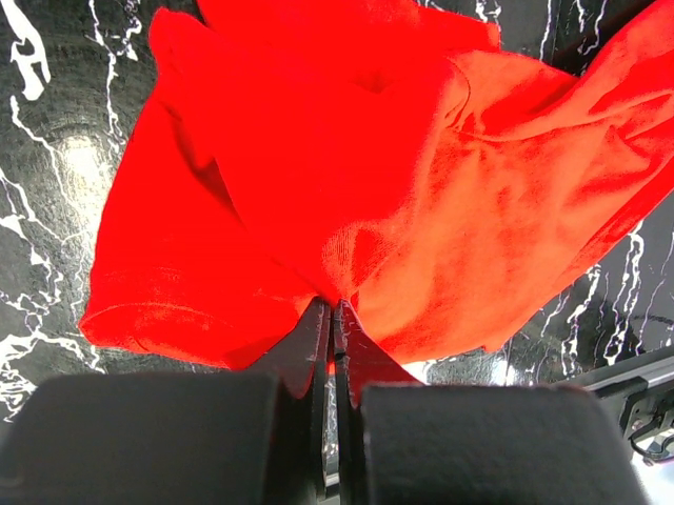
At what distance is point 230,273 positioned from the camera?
0.747 feet

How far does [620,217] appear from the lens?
0.310 m

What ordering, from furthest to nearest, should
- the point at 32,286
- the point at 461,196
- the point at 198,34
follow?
the point at 461,196 > the point at 32,286 > the point at 198,34

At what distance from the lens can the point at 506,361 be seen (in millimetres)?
360

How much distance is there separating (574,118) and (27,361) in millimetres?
357

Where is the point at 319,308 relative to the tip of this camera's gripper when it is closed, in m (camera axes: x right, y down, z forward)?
(-0.004, -0.003, -0.019)

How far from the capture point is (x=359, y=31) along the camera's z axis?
220 mm

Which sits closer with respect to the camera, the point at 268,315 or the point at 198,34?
the point at 198,34

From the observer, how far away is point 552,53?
27.1 centimetres

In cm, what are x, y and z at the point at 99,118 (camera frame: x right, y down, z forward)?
(-11.6, -6.7, 19.6)

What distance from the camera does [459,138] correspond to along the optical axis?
0.251 m

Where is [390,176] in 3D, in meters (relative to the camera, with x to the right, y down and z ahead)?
(0.024, -0.038, 0.195)

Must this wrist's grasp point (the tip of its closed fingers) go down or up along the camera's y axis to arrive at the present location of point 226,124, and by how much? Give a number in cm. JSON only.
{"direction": "up", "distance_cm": 8.0}

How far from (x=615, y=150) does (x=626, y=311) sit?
189mm

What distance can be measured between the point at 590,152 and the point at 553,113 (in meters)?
0.052

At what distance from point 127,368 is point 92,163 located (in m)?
0.121

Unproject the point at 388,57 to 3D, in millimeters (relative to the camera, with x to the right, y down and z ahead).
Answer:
(28, -111, 228)

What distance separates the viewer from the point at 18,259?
0.205m

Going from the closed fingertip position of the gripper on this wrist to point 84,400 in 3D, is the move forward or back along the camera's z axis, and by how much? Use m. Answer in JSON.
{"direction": "back", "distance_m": 0.117}

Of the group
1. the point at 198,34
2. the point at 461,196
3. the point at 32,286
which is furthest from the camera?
the point at 461,196

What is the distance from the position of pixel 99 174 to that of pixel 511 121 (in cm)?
23.6

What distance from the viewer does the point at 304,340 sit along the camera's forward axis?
3.97 inches

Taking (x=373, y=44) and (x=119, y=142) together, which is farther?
(x=373, y=44)

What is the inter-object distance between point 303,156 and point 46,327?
0.169 metres

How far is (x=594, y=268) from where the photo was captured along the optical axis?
359 mm

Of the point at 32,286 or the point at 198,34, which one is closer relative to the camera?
the point at 198,34

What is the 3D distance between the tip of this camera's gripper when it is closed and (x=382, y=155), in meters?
0.088
